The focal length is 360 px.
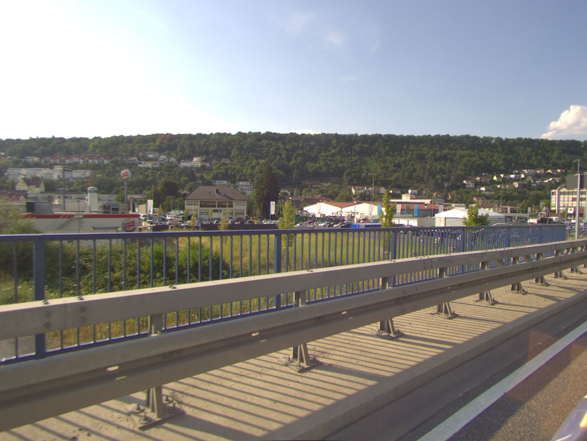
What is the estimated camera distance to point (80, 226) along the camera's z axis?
47.2m

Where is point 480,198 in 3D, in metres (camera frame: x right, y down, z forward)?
(12.64, -1.43, 24.31)

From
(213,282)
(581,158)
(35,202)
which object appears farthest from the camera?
(35,202)

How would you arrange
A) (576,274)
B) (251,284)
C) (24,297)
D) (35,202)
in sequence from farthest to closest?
1. (35,202)
2. (251,284)
3. (24,297)
4. (576,274)

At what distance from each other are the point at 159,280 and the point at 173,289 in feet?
5.31

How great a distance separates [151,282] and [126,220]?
102 feet

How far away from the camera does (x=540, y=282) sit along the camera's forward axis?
299 inches

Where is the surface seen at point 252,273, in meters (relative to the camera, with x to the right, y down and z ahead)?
(-2.56, 3.15, 22.67)

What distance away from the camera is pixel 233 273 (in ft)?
76.7

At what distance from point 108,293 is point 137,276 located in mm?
2032

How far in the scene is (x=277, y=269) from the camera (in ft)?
88.1

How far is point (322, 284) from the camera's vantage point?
18911 millimetres

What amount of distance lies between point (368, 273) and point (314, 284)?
763cm

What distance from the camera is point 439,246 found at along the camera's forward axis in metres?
7.03

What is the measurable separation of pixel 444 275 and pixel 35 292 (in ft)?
59.5

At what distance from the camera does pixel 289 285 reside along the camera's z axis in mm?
22506

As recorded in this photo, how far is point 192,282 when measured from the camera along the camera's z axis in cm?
2253

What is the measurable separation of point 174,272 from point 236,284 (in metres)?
4.04

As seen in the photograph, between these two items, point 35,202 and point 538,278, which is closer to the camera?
point 538,278

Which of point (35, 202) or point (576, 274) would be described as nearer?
point (576, 274)

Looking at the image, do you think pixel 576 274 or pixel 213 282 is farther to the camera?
pixel 213 282

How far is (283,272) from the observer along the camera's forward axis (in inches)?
994

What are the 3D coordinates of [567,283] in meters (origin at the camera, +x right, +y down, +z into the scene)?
(5.86, 1.30, 7.65)
